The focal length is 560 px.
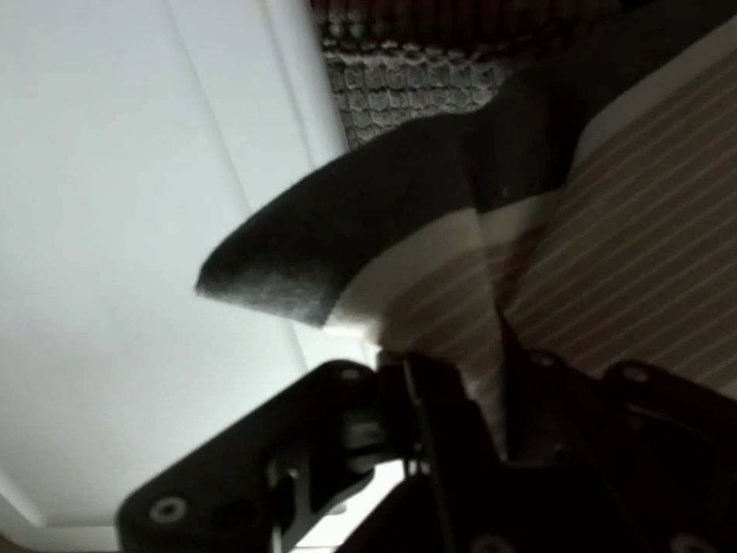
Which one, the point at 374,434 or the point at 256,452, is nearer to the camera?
the point at 256,452

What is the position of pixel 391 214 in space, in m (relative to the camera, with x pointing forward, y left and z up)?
(0.138, -0.005, 0.015)

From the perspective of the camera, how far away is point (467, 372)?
0.433 feet

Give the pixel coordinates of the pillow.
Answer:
(683,215)

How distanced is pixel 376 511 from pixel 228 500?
2.3cm

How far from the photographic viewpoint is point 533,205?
0.540 ft

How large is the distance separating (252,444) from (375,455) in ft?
0.116

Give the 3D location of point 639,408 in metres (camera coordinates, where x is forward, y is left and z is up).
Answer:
(0.116, -0.055, -0.027)

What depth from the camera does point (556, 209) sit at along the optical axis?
0.167 meters

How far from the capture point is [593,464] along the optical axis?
0.089m

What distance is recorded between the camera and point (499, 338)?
14.0 centimetres

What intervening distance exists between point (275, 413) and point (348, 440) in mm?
21

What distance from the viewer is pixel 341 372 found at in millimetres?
121

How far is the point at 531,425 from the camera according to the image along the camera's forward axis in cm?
12.2

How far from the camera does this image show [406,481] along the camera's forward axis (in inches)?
3.75
